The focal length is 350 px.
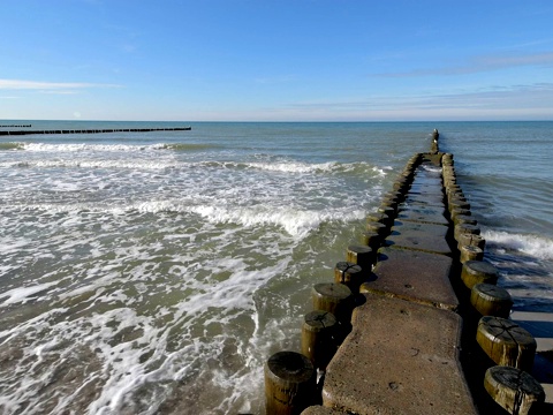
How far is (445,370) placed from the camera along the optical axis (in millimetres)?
3049

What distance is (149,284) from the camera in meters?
5.54

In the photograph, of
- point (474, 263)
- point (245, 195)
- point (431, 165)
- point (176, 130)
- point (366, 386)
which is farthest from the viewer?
point (176, 130)

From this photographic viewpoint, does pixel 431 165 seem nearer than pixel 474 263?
No

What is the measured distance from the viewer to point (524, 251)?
737 cm

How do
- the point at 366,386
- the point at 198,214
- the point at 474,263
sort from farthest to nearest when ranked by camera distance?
the point at 198,214
the point at 474,263
the point at 366,386

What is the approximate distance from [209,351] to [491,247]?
6.46 metres

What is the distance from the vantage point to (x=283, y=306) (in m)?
5.01

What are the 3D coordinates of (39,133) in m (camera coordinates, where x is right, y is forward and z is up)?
(-37.99, 54.13, 11.92)

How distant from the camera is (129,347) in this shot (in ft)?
13.2

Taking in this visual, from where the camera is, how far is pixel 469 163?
21850 millimetres

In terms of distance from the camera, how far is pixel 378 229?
5965 millimetres

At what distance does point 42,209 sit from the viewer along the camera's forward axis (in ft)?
31.1

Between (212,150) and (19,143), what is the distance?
69.1 feet

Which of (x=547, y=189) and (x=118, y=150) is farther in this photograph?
(x=118, y=150)

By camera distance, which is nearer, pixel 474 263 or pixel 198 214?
pixel 474 263

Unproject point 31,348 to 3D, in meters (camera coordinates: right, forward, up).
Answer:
(-2.81, 3.87, -1.62)

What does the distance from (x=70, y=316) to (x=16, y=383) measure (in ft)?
4.03

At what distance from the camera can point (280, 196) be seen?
457 inches

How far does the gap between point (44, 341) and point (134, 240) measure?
11.4ft

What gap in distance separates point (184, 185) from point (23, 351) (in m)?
10.1

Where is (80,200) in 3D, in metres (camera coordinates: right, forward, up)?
(-6.19, 10.70, 0.24)

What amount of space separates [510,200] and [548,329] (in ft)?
28.5
